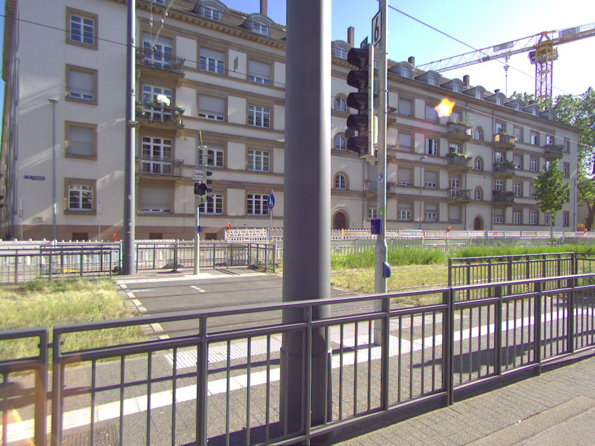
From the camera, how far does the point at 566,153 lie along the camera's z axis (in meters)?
50.8

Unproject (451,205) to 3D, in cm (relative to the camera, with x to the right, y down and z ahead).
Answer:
(1609, -177, 3864)

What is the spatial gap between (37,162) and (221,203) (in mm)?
10881

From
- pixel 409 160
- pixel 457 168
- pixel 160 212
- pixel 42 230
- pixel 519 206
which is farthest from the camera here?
pixel 519 206

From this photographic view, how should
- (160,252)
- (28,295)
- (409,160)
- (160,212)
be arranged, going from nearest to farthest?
1. (28,295)
2. (160,252)
3. (160,212)
4. (409,160)

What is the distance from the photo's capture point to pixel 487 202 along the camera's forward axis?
136 feet

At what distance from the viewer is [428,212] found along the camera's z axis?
122 feet

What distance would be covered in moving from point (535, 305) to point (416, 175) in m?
30.0

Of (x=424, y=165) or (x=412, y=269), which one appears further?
(x=424, y=165)

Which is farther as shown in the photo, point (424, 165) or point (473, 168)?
point (473, 168)

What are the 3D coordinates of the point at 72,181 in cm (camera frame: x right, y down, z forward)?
(-1316, -234, 2114)

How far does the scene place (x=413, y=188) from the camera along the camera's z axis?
35475 millimetres

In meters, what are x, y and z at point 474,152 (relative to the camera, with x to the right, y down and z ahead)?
(19.29, -7.35, 40.39)

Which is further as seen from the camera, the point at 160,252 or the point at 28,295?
the point at 160,252

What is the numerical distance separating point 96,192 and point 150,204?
3154 mm

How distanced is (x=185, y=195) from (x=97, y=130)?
6.32 m

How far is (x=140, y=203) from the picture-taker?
23037mm

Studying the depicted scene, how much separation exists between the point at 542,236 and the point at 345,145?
90.7 feet

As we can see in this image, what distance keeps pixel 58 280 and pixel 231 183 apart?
17287 mm

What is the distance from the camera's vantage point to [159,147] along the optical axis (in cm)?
2368

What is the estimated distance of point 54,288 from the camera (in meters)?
8.39

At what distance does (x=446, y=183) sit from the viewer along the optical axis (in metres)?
38.0

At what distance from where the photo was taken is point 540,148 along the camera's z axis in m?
47.4
